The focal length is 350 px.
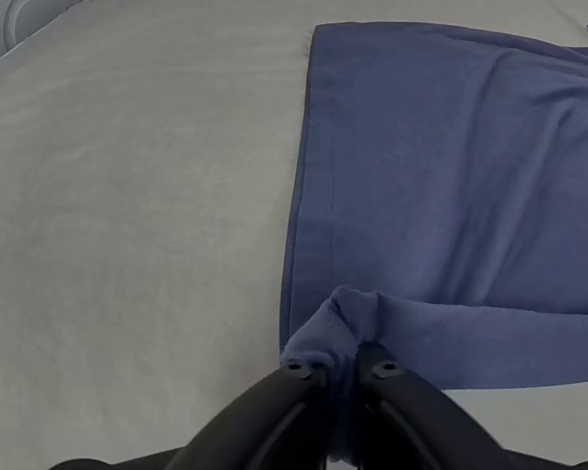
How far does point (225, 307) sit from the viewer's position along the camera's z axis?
0.189 meters

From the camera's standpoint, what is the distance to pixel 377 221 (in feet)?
0.686

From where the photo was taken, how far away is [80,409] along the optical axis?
0.158 metres

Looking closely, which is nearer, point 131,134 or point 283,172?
point 283,172

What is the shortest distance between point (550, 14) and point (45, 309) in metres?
0.796

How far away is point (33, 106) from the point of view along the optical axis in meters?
0.357

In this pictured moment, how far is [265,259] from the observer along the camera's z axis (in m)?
0.203

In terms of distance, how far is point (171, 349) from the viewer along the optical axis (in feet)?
0.580

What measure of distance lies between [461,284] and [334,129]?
0.152 meters

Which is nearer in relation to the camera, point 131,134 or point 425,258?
point 425,258

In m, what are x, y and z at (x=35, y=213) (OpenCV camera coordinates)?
(-0.212, -0.010, 0.244)

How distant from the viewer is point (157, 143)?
278 mm

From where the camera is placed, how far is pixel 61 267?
21.2 cm

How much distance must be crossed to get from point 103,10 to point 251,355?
0.788 m

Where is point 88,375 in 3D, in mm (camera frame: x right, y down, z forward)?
(-114, 80, 169)

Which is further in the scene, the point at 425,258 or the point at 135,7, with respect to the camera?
the point at 135,7

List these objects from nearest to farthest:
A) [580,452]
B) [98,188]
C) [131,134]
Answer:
[580,452], [98,188], [131,134]

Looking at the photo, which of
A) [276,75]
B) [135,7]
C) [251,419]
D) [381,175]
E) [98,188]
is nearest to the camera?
[251,419]

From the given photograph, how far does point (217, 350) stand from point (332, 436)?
9.5 cm

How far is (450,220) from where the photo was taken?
0.648ft

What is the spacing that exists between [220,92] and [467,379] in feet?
0.998

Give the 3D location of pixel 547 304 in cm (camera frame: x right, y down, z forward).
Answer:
(13.2, 4.1, 15.4)

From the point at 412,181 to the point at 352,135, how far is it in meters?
0.062
